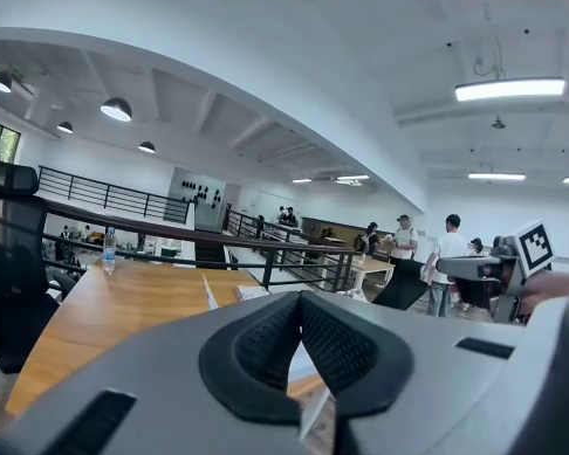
Estimate the camera's range to point (249, 117). 423 centimeters
is point (389, 56) nearer to camera compared to point (260, 137)
Return a boolean. true
From the camera, how far is point (364, 261)? 301 centimeters
Is point (205, 218) set back farther from the camera than point (163, 234)? Return a boolean. true
Find the depth of point (378, 76). 191 centimeters
